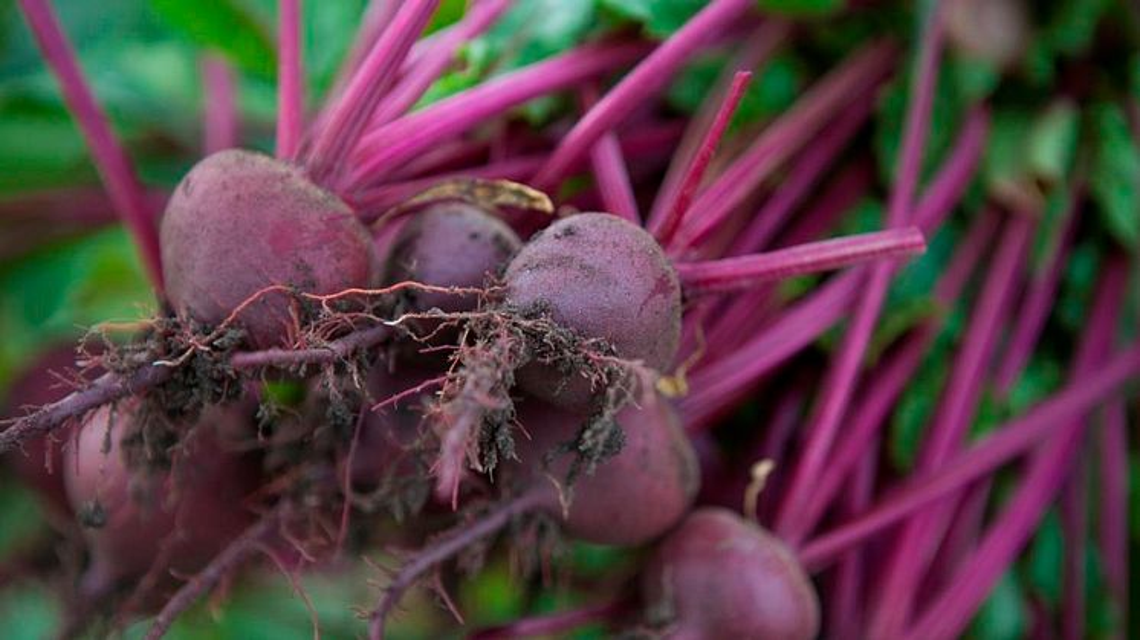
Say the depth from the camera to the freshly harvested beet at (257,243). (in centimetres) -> 38.9 cm
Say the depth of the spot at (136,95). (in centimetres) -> 62.8 cm
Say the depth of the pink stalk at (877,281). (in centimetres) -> 47.9 cm
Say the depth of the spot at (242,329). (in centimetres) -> 39.0 cm
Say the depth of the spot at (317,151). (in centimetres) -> 40.9 cm
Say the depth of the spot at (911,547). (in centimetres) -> 49.1 cm
